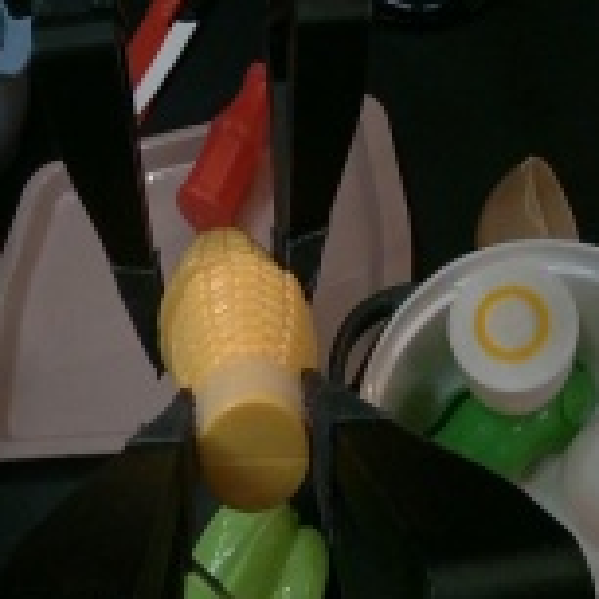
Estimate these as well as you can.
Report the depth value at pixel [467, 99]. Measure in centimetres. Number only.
26.8
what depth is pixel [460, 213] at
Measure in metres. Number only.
0.246
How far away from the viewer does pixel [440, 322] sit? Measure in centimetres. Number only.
18.6
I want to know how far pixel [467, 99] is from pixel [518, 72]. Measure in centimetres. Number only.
2.3
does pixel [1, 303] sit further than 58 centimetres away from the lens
No
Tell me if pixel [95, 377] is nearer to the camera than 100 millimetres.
No
